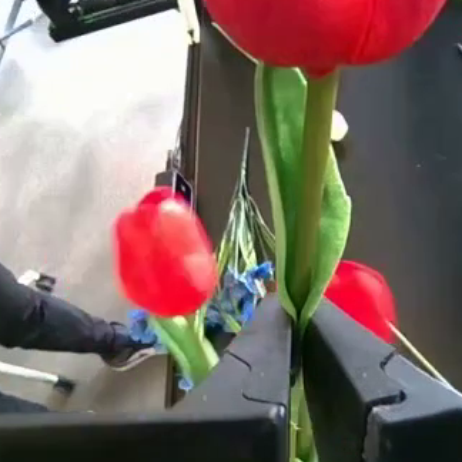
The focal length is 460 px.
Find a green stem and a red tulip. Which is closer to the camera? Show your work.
Green stem: at (324, 86), depth ≈ 8.0 cm
Red tulip: at (164, 255), depth ≈ 16.3 cm
Comparison: 8.0 < 16.3
Closer: green stem
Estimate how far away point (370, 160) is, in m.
0.53
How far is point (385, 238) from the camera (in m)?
0.48
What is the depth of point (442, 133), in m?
0.52
